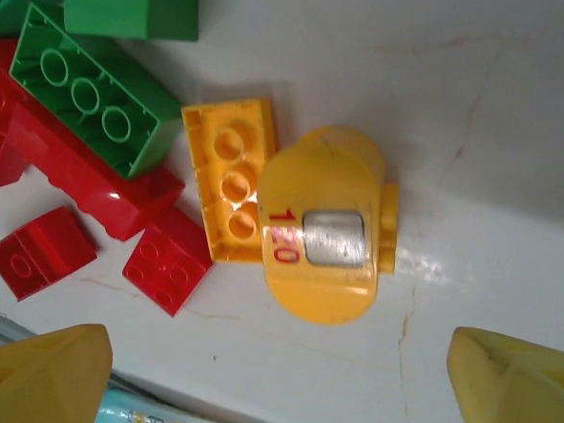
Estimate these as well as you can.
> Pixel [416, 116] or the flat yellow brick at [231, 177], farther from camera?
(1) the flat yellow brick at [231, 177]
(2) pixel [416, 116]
(1) the flat yellow brick at [231, 177]
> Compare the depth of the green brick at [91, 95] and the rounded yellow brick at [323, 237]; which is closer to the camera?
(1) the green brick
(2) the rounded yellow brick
(2) the rounded yellow brick
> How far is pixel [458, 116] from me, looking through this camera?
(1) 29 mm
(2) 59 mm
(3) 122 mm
(3) 122 mm
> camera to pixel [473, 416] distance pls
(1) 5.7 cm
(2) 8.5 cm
(2) 8.5 cm
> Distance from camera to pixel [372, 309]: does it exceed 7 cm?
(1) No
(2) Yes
(2) Yes
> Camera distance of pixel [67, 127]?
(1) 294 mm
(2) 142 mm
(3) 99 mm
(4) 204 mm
(2) 142 mm
